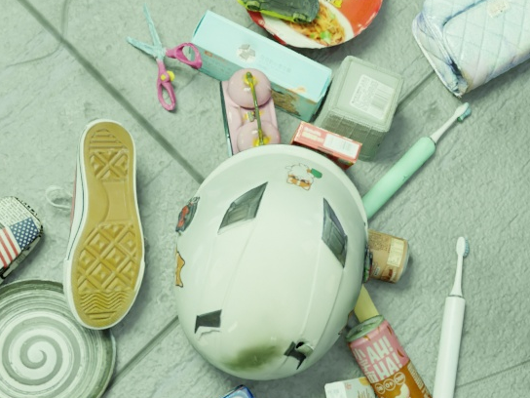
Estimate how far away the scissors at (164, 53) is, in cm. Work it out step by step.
Opposite edges: (147, 6), (172, 112)
Actual span across the line of sight ≈ 13.3 cm
Span in pixels = √((172 − 147)² + (112 − 6)²) = 109 px
Focal length ≈ 890 px
Depth = focal length × actual span / span in pixels = 890 × 13.3 / 109 = 108.6 cm
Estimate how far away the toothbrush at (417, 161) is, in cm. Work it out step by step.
Opposite edges: (469, 103), (364, 210)
Actual span across the line of sight ≈ 19.5 cm
Span in pixels = √((469 − 364)² + (210 − 103)²) = 150 px
Depth = focal length × actual span / span in pixels = 890 × 19.5 / 150 = 115.7 cm
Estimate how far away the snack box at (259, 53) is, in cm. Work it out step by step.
Opposite edges: (192, 34), (324, 98)
Actual span across the line of sight ≈ 18.3 cm
Span in pixels = √((324 − 192)² + (98 − 34)²) = 147 px
Depth = focal length × actual span / span in pixels = 890 × 18.3 / 147 = 110.8 cm
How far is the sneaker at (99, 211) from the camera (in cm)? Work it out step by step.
Opposite edges: (121, 124), (95, 329)
Actual span across the line of sight ≈ 24.2 cm
Span in pixels = √((121 − 95)² + (329 − 124)²) = 207 px
Depth = focal length × actual span / span in pixels = 890 × 24.2 / 207 = 104.0 cm
